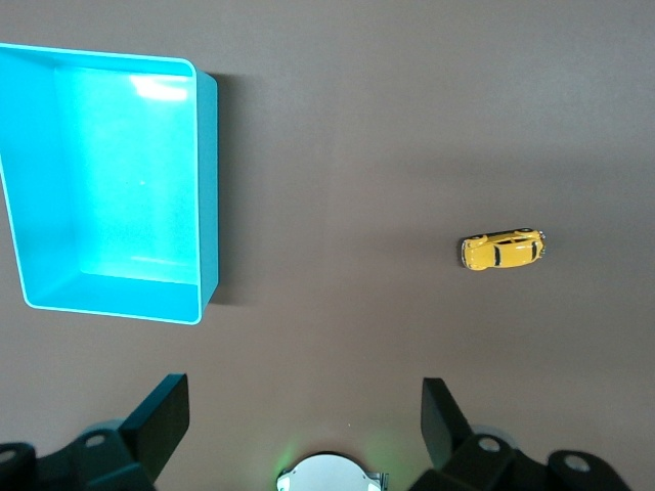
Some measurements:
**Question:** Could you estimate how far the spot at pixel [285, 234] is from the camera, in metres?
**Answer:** 0.580

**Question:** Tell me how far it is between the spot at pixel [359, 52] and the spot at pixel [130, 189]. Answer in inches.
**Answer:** 14.7

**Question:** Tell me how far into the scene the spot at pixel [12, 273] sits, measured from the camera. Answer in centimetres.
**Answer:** 62.2

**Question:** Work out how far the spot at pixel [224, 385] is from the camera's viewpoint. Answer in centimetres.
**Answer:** 67.0

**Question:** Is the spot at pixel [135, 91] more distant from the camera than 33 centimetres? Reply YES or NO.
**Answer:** YES.

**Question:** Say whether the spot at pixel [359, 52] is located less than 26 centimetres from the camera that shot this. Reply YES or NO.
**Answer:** NO.

